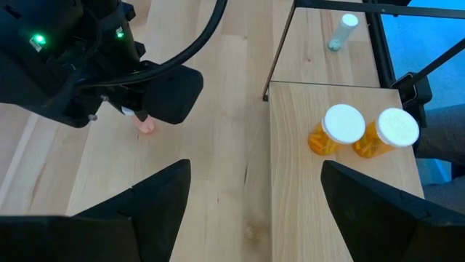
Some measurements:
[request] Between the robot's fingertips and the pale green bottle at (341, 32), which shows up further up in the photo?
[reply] The pale green bottle at (341, 32).
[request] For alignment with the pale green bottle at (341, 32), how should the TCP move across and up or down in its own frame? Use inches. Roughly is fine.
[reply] 7 inches right; 3 inches up.
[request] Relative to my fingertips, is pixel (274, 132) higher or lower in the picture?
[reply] Higher.
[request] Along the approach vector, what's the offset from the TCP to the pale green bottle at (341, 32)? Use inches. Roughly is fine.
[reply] Approximately 13 inches.
